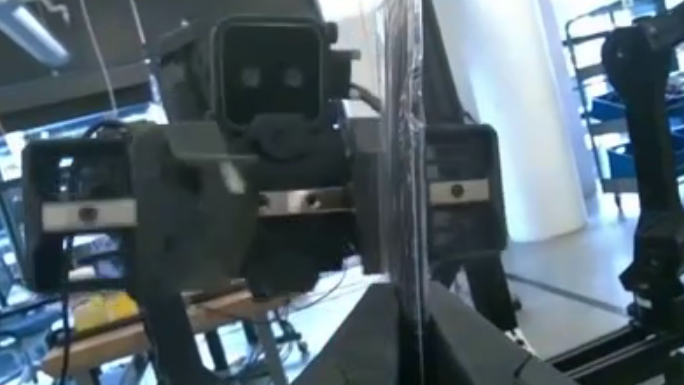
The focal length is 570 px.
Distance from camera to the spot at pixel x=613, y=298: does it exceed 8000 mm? no
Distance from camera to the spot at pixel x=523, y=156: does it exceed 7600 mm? no
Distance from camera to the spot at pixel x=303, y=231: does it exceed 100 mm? yes
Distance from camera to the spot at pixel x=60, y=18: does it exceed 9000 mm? no
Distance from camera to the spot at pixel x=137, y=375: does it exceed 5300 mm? no
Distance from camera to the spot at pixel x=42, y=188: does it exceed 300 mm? no
